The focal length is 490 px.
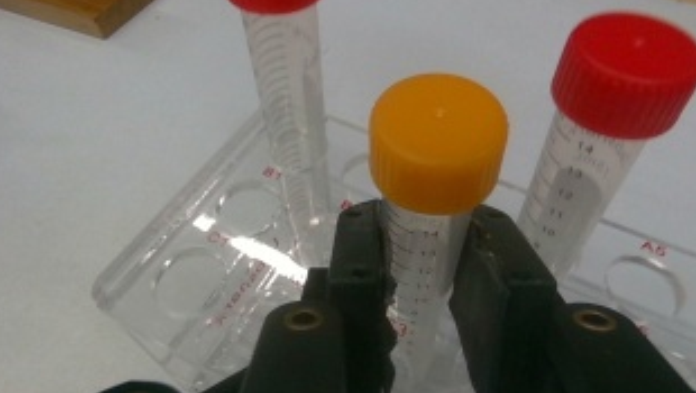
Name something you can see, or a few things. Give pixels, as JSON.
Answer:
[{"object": "clear plastic tube rack", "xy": [200, 286]}]

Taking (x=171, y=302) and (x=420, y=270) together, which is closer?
(x=420, y=270)

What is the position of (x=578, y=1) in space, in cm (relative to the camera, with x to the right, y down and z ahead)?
(14.7, -12.4, 30.7)

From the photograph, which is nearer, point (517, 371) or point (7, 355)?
point (517, 371)

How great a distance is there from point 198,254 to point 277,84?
0.109 metres

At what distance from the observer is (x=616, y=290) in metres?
0.185

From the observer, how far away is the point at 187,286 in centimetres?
19.4

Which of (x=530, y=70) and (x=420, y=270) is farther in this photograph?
(x=530, y=70)

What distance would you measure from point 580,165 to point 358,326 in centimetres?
4.9

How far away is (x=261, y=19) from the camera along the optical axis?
0.102m

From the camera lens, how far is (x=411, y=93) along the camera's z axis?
62mm

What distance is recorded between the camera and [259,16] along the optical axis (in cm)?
10.2

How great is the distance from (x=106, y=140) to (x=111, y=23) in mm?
91

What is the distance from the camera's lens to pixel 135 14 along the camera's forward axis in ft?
1.010

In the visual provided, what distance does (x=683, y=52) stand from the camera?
0.237ft

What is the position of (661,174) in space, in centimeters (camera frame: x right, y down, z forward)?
(14.6, -1.0, 22.0)

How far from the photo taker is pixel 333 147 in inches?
9.35

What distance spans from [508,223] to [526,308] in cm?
2.4
